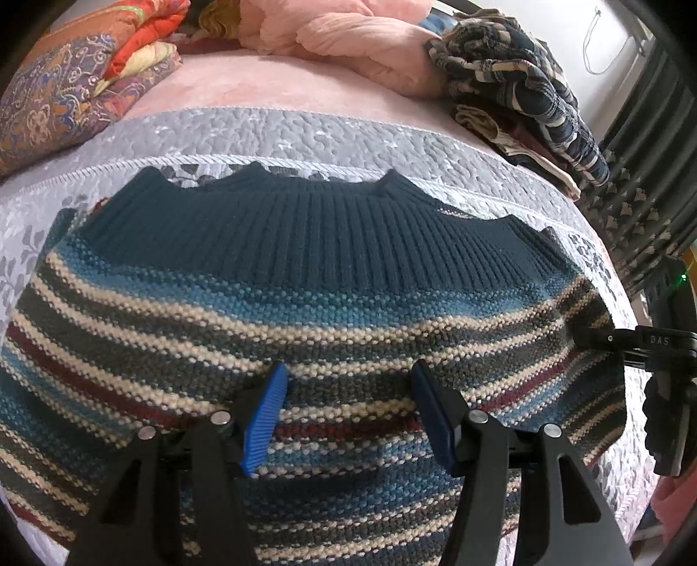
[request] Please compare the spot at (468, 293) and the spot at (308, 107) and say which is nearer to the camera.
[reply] spot at (468, 293)
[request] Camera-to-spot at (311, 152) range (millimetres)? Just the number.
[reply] 258
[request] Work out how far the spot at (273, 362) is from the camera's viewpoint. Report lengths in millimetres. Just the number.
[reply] 110
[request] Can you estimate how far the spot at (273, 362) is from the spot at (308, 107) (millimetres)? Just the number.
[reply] 381
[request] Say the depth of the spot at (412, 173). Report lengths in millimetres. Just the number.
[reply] 284
